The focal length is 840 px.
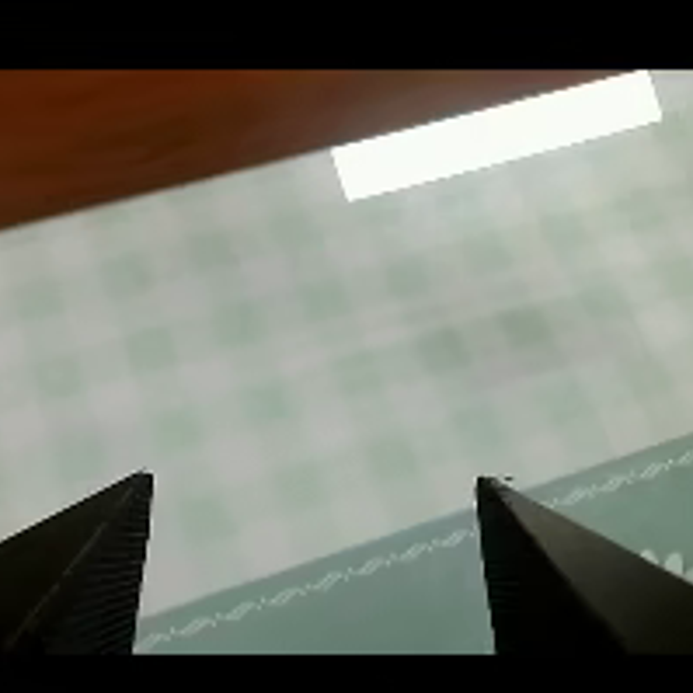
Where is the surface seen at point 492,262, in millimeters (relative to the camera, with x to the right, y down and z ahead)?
(129, -74, 746)

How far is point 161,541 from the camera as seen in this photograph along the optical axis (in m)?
0.618

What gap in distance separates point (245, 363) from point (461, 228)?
23.3 cm

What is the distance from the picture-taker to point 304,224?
0.750 m

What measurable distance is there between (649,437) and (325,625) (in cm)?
30.3

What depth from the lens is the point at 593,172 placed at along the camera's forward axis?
0.796 meters

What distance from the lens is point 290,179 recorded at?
0.771 m

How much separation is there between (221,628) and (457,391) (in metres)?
0.264

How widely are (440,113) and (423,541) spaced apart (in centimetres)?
41.6

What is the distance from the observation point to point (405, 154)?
0.791m

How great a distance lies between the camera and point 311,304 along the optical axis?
714 millimetres

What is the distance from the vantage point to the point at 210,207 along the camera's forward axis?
75.2 centimetres

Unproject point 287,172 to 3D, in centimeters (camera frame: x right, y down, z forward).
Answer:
(-5.4, -16.0, 77.4)

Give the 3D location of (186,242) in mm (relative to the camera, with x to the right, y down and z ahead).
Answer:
(-141, -92, 735)

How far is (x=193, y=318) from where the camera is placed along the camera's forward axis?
2.303ft

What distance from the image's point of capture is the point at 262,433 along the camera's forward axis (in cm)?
66.1

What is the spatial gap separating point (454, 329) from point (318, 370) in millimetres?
122

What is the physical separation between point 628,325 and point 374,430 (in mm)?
243
